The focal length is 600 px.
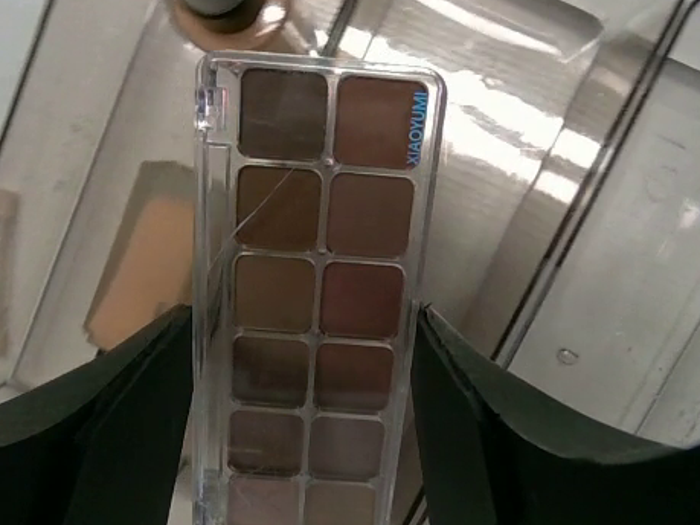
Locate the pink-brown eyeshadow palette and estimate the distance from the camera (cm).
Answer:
(316, 309), 14.1 cm

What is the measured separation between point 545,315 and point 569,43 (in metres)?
0.099

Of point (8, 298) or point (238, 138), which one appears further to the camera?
point (8, 298)

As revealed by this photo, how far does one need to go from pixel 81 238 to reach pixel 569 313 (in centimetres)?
19.2

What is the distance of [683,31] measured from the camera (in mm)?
204

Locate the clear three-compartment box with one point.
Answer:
(528, 109)

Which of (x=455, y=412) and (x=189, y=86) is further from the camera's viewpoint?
(x=189, y=86)

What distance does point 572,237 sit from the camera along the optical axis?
223 mm

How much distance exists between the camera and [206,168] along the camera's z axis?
0.433 feet

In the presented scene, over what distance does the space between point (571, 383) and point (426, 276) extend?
0.069 m

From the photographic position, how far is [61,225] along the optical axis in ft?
0.766

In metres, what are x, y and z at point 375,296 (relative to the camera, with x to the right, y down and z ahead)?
(0.006, 0.008, 0.140)

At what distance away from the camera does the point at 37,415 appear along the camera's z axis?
0.079 metres

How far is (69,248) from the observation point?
0.235m

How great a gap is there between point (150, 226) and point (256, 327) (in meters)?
0.078

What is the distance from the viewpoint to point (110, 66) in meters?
0.223

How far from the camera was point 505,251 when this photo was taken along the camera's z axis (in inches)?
8.83

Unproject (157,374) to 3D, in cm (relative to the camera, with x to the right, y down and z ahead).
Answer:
(-3.6, 2.1, 11.1)

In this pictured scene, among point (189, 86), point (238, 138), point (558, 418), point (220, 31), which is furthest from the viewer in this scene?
point (189, 86)
